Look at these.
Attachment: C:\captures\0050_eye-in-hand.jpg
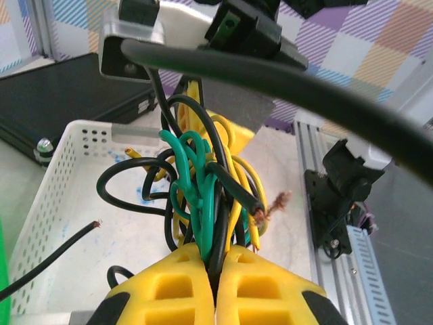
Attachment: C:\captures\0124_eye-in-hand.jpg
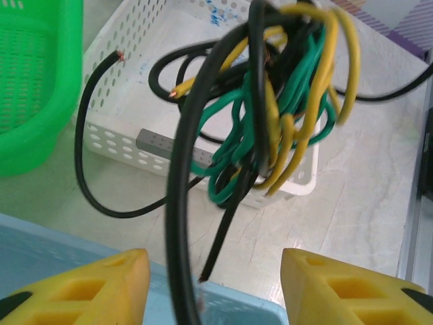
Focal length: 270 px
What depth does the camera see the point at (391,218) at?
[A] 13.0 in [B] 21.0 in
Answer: [A]
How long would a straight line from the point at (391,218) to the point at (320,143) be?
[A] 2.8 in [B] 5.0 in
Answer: [B]
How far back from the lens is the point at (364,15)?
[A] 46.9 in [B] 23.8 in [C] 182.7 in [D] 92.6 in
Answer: [B]
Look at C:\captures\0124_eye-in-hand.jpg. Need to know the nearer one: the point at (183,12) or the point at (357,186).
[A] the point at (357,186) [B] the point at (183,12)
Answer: [A]
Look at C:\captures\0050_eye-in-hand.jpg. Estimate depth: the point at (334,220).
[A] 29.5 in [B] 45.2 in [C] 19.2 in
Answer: [C]
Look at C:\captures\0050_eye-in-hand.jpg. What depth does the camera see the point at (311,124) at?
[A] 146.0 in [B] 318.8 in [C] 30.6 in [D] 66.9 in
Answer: [C]
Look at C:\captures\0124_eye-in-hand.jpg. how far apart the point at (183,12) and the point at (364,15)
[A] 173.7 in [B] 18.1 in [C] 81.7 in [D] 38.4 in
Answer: [B]
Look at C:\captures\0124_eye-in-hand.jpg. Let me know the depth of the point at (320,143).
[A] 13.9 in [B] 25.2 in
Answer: [A]
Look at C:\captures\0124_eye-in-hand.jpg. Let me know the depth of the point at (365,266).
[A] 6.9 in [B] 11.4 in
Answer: [B]
